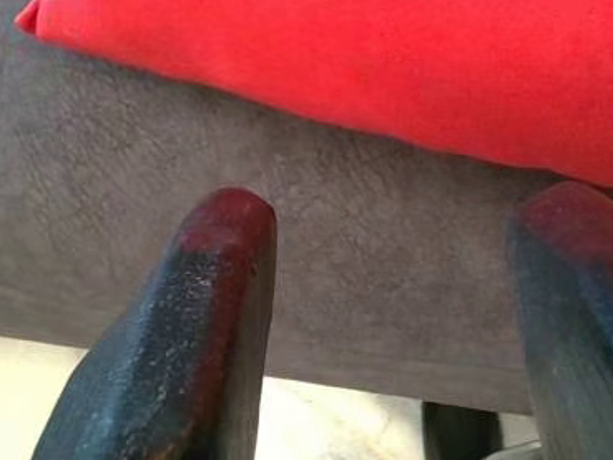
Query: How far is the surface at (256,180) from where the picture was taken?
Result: 8.8 inches
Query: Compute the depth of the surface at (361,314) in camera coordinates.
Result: 9.1 inches
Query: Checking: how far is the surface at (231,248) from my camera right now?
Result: 3.1 inches
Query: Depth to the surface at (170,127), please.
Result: 9.0 inches
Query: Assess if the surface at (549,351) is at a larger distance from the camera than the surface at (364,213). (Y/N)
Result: N
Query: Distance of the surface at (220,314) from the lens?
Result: 2.6 inches
